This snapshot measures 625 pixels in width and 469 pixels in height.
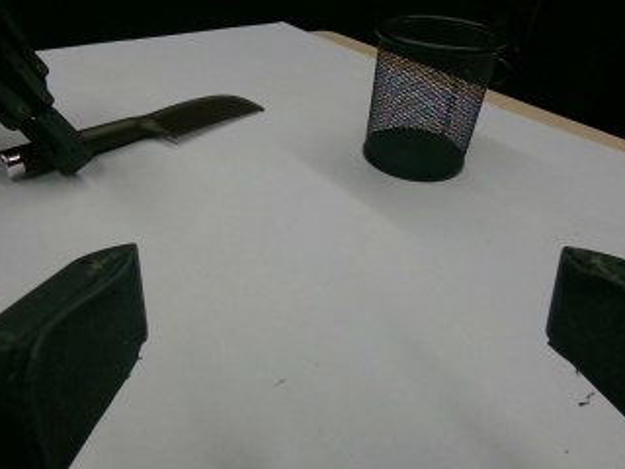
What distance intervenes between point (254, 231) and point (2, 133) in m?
0.247

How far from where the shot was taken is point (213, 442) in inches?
6.45

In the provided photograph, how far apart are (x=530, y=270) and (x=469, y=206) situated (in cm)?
6.7

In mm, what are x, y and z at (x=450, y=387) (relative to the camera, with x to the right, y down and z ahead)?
(61, 68, 188)

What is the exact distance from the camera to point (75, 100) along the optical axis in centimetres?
40.5

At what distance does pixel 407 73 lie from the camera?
28.1cm

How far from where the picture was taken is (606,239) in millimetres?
280

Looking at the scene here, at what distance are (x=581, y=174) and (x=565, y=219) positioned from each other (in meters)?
0.076

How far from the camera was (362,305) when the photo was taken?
22.3cm

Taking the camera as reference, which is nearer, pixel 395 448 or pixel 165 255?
pixel 395 448

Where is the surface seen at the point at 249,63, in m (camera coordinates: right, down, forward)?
(-0.077, -0.208, 0.514)

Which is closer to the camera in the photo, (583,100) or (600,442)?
(600,442)

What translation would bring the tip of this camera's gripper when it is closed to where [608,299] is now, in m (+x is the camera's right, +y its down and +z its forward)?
(0.045, 0.005, -0.037)

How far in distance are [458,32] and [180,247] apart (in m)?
0.244

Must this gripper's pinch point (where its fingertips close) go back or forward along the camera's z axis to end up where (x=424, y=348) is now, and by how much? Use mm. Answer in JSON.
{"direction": "forward", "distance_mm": 92}

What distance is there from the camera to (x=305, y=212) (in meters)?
0.285

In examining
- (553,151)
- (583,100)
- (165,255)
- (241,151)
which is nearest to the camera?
(165,255)

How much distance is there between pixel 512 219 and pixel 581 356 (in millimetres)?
226

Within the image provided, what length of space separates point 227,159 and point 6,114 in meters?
0.146

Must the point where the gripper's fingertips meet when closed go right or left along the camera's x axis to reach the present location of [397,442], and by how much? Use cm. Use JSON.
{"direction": "right", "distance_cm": 2.6}

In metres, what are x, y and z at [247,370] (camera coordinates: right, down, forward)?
(-0.029, 0.061, 0.190)

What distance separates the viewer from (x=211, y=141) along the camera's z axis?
0.356m

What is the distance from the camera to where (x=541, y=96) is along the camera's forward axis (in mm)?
1699

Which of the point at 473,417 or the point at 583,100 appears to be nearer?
the point at 473,417

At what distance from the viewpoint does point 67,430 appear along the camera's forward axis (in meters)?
0.061

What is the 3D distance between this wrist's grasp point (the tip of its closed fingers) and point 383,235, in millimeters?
162

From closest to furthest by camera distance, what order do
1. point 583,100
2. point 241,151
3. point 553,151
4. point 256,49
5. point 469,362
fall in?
1. point 469,362
2. point 241,151
3. point 553,151
4. point 256,49
5. point 583,100
